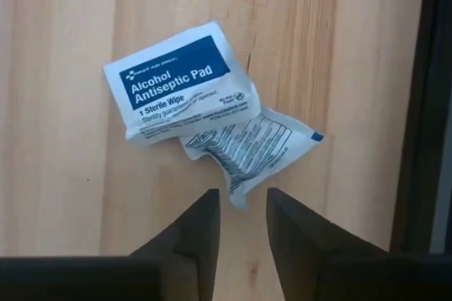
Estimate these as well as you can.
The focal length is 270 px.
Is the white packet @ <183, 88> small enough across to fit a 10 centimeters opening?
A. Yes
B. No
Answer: A
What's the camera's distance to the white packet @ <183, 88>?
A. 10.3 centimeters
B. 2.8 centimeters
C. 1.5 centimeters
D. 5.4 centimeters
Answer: A
